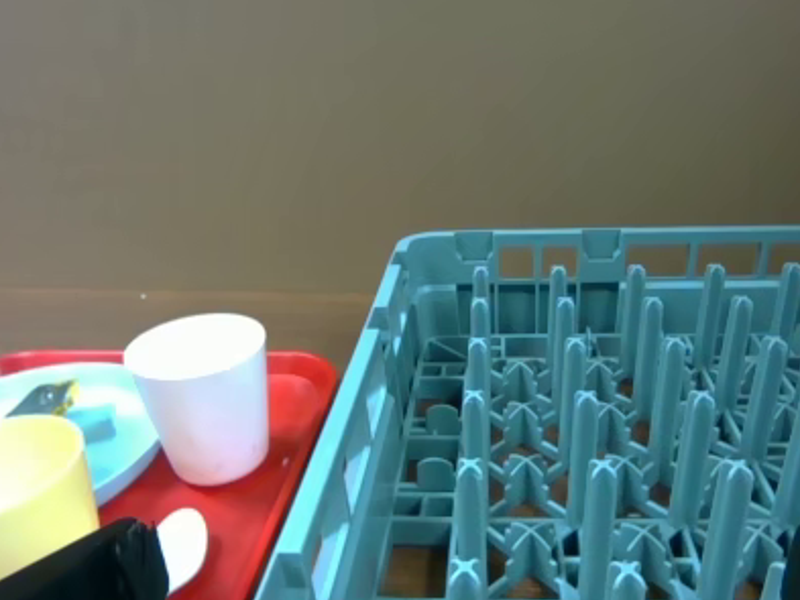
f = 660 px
Does the cup at (196, 361) stretch wider than 10 centimeters?
Answer:
no
What's the physical length of the cup at (196, 361)?
Answer:
9.8 centimeters
What's the z-distance of the pale blue plate at (110, 415) from the camera?
Answer:
42.0 centimeters
